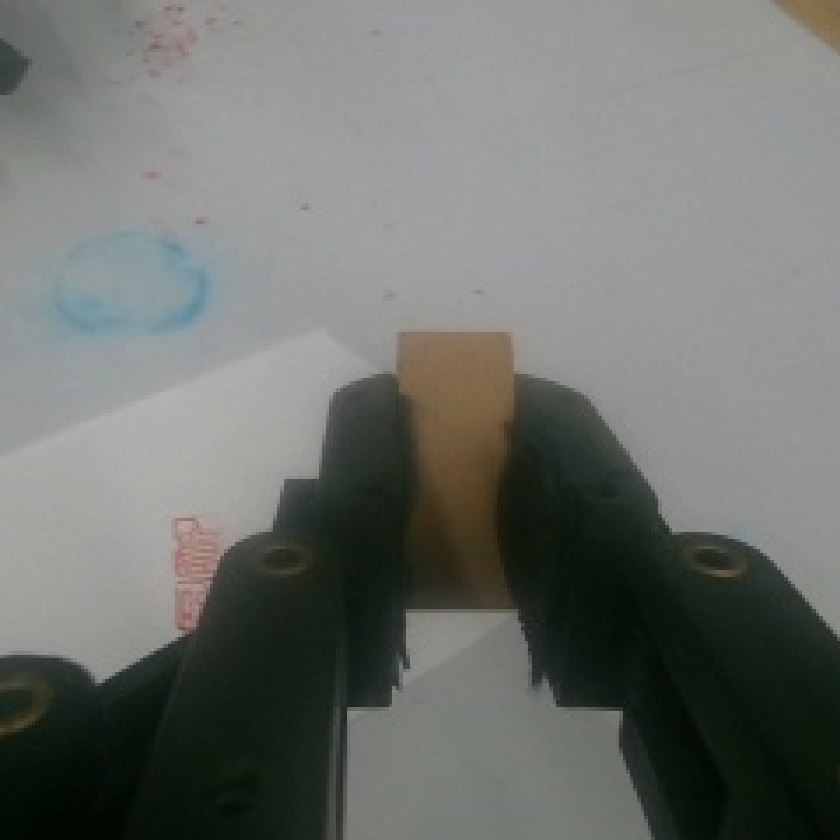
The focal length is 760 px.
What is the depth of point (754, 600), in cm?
6.6
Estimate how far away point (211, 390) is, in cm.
23.2
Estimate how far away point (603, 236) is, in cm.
29.7
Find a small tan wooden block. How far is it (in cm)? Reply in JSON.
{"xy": [456, 365], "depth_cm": 10.2}
